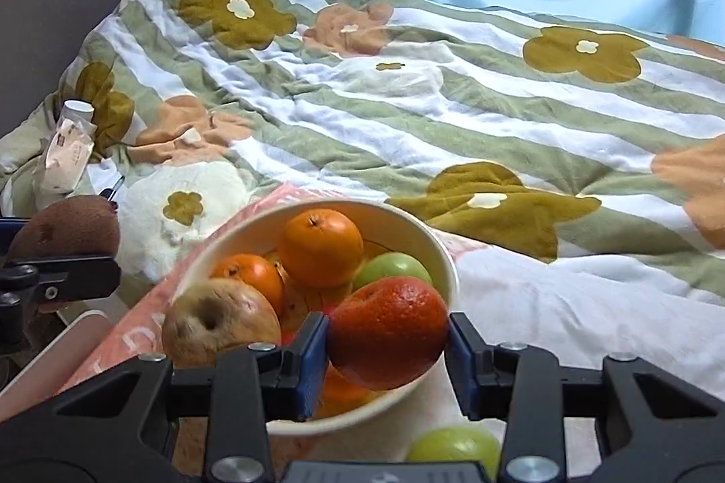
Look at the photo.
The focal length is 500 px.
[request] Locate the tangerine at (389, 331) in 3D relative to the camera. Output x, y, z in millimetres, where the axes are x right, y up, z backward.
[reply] [2, -33, -129]
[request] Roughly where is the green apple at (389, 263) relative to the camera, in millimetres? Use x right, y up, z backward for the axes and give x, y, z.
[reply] [5, -37, -313]
